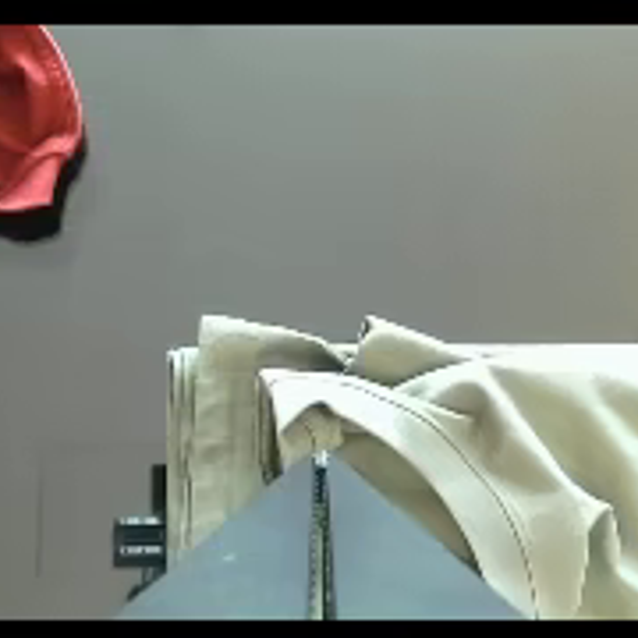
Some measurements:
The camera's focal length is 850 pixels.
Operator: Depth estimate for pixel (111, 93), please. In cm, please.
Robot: 46.3 cm
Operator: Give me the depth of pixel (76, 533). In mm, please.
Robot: 422 mm
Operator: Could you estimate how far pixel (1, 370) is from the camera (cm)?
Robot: 43.0 cm
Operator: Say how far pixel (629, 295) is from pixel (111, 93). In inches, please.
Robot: 12.1 in
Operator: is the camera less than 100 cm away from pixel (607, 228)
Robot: Yes
